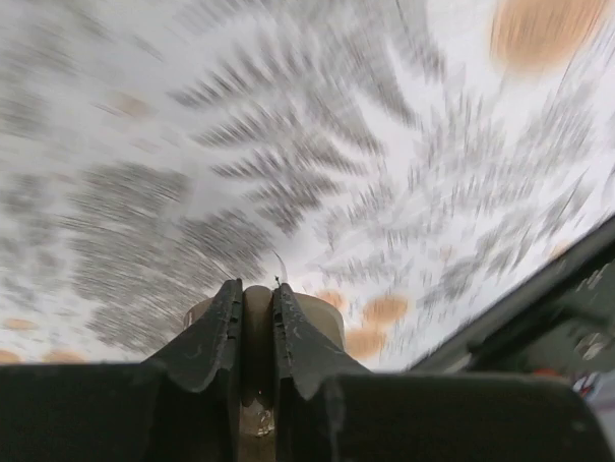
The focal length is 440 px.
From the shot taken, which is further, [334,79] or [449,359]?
[449,359]

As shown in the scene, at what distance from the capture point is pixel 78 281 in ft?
0.759

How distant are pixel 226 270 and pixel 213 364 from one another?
0.542ft

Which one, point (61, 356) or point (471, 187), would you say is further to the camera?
point (61, 356)

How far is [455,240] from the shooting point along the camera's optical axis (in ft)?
0.797

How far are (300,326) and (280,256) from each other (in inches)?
5.41

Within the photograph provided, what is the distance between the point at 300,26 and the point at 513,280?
0.199 metres

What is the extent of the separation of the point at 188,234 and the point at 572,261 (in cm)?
22.0

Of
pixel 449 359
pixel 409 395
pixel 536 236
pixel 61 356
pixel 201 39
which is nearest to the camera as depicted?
pixel 409 395

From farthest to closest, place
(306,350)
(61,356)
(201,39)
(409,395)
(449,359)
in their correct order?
(449,359), (61,356), (201,39), (306,350), (409,395)

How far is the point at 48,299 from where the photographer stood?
239mm

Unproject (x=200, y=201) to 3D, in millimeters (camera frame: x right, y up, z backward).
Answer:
(-51, 14, -205)

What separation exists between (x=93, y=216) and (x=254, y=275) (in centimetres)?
9.1

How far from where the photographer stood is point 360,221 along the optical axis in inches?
8.87

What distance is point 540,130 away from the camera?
200 millimetres

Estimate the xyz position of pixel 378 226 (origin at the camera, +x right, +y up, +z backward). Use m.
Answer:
(0.036, 0.002, -0.229)

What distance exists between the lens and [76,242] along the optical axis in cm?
21.2

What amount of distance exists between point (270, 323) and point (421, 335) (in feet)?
0.706

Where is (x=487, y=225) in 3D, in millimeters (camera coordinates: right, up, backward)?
(93, 3, -238)

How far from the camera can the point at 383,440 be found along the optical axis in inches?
1.24

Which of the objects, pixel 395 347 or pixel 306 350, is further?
pixel 395 347

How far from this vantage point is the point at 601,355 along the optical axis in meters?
0.343

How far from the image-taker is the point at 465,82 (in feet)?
0.591
